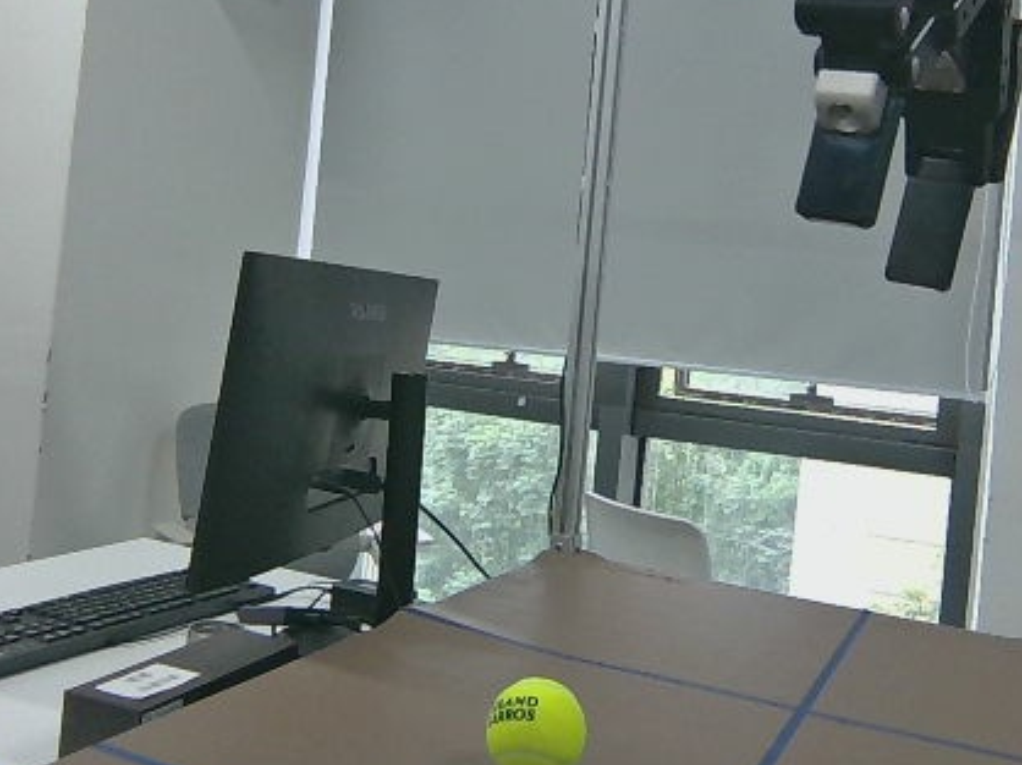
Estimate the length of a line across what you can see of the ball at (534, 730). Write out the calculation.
Real size ≈ 6.6 cm
Edge pixels: (487, 730), (585, 730)
Size in the image = 585 - 487 = 98 px
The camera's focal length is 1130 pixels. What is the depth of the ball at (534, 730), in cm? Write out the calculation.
Depth = focal length × real size / size in the image = 1130 × 6.6 / 98 = 76.1 cm
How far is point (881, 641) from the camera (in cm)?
119.6
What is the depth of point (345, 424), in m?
1.261
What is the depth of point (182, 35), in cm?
249.4
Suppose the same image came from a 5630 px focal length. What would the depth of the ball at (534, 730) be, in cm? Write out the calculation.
Depth = focal length × real size / size in the image = 5630 × 6.6 / 98 = 379.2 cm
